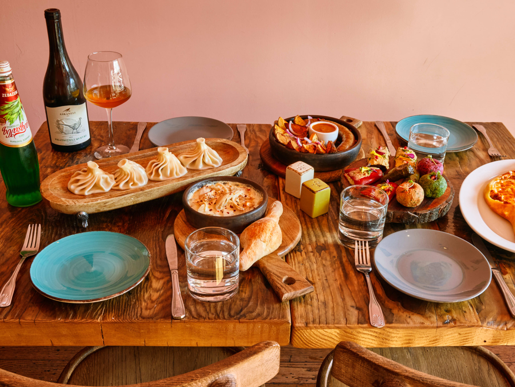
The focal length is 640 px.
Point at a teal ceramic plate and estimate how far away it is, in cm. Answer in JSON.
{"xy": [89, 267], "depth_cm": 96.9}
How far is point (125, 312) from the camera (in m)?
0.906
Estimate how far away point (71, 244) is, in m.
1.004
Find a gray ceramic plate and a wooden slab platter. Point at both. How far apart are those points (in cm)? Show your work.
Gray ceramic plate: pixel (432, 265), depth: about 101.0 cm
Wooden slab platter: pixel (146, 192), depth: about 108.7 cm
Difference across the image: about 48.4 cm
Depth difference = 108.7 - 101.0 = 7.7 cm
Total distance = sqrt(difference across the image^2 + depth difference^2) = sqrt(48.4^2 + 7.7^2) = 49.0 cm
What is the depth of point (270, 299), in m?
0.935
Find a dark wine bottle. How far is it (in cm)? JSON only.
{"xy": [63, 94], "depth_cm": 121.7}
